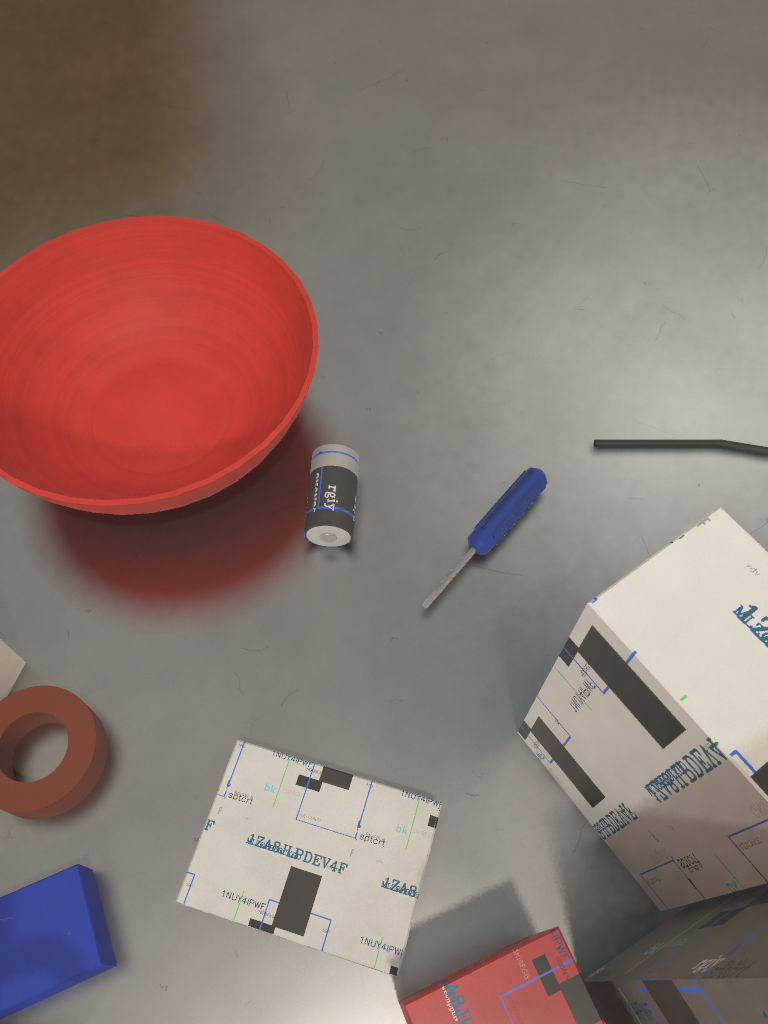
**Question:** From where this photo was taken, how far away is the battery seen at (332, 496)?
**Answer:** 445mm.

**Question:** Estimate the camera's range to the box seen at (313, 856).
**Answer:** 359mm.

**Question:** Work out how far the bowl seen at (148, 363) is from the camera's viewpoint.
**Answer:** 515mm.

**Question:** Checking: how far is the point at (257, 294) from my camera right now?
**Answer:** 495mm.

